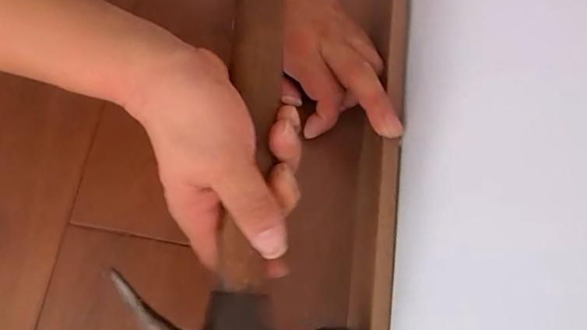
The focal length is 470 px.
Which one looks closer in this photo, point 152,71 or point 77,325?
point 152,71

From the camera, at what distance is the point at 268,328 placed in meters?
0.27

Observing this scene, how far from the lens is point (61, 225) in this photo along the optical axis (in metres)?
0.34

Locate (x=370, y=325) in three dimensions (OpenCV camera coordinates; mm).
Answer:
(47, 101, 300)

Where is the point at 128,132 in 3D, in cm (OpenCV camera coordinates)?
(-13.9, -2.7, 38.2)

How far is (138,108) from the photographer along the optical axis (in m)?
0.26

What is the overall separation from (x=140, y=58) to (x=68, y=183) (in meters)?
0.17

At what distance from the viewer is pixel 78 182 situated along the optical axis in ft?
1.17

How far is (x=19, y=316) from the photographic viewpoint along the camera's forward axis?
31.4cm

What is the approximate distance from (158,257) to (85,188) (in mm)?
84

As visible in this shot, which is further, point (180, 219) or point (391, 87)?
point (391, 87)

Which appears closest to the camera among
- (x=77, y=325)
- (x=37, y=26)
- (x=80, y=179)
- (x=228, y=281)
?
(x=37, y=26)

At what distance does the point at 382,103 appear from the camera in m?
0.34

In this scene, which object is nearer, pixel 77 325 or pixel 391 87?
pixel 77 325

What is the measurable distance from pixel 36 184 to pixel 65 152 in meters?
0.03

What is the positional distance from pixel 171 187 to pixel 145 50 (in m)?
0.08

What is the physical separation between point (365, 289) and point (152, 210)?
0.17 m

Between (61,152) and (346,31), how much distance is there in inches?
9.72

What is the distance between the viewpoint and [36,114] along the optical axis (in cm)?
37.3

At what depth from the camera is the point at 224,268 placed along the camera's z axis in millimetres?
272

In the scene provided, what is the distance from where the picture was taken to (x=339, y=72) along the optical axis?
1.175 ft

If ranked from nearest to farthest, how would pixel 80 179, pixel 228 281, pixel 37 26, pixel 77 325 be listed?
pixel 37 26 → pixel 228 281 → pixel 77 325 → pixel 80 179

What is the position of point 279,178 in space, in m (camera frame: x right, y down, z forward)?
(-0.009, 0.008, 0.274)
